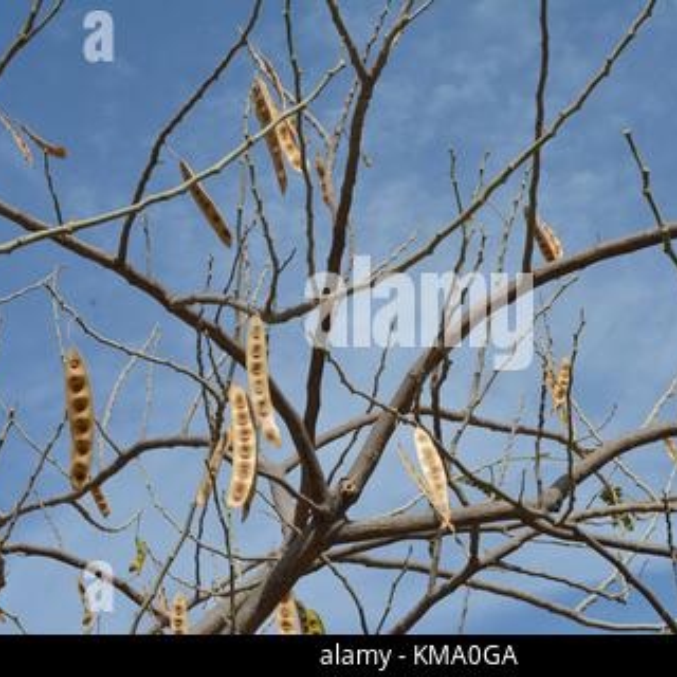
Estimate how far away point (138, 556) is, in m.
4.922
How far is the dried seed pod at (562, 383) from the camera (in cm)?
477.0
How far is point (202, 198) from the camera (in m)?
3.959
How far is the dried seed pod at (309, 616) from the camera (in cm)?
435.2
